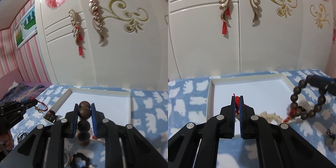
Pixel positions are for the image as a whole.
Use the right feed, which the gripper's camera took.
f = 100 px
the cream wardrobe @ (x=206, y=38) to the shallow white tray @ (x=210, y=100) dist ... 26 cm
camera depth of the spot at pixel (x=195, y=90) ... 33 cm
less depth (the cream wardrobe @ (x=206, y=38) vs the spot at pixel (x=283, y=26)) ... the cream wardrobe @ (x=206, y=38)
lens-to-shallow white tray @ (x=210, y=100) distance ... 30 cm
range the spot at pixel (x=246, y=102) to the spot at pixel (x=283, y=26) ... 40 cm
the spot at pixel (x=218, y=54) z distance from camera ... 39 cm
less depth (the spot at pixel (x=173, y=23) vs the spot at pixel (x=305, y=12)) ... the spot at pixel (x=173, y=23)
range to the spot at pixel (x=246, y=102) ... 33 cm
